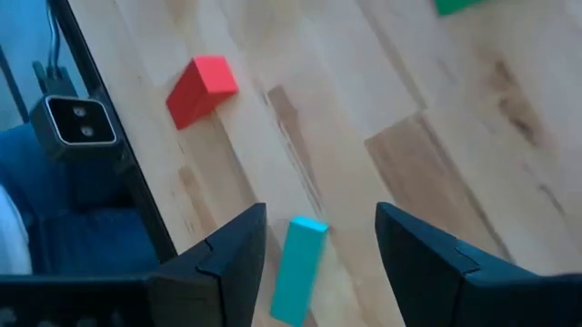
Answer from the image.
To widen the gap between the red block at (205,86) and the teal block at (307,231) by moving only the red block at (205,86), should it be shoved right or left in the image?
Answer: Left
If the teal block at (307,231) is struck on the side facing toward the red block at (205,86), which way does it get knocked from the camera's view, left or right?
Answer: Right
